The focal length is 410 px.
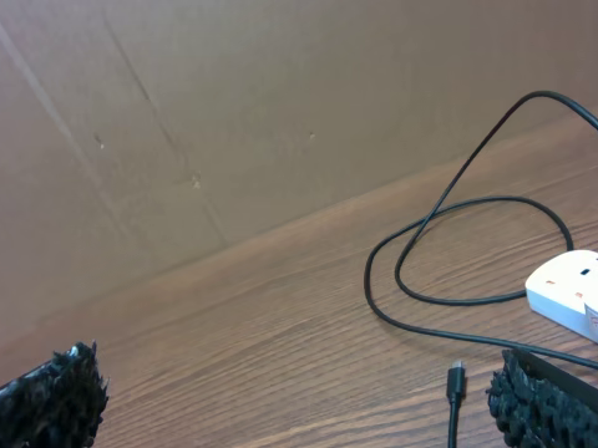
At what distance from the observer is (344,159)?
0.61m

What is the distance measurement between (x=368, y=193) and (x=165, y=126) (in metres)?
0.32

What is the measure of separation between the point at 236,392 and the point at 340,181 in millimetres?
361

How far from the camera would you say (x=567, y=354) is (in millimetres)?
263

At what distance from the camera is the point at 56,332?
65.2 centimetres

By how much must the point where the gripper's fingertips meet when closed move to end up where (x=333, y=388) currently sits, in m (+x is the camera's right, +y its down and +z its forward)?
(0.026, 0.099, 0.232)

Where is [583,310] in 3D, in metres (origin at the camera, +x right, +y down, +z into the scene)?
(0.190, 0.058, 0.264)

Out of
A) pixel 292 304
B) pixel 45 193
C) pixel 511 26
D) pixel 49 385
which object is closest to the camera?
pixel 49 385

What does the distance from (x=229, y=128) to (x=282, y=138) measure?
0.256ft

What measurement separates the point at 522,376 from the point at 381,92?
0.54 meters

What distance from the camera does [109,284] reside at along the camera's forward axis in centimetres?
69.7

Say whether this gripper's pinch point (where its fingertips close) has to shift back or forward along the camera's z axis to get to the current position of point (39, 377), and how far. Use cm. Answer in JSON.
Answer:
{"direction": "back", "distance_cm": 2.0}

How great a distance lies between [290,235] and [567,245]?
358 mm

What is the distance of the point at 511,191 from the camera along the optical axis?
46.9cm

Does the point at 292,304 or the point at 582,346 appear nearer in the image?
the point at 582,346

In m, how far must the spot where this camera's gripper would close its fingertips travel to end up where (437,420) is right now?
0.22

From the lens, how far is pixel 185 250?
673mm

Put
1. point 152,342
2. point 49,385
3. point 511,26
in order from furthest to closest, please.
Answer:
1. point 511,26
2. point 152,342
3. point 49,385

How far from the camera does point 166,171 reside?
0.62 metres

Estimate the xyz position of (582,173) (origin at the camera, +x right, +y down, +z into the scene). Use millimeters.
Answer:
(316, -56, 441)

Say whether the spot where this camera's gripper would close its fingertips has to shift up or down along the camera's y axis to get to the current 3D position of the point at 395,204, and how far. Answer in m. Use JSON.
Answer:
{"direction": "up", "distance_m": 0.061}

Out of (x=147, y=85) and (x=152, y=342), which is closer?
(x=152, y=342)

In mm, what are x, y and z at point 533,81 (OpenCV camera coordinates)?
(338, -205, 568)

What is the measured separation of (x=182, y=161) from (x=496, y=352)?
0.49 meters

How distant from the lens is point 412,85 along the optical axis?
57.1cm

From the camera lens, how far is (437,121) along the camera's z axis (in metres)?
0.59
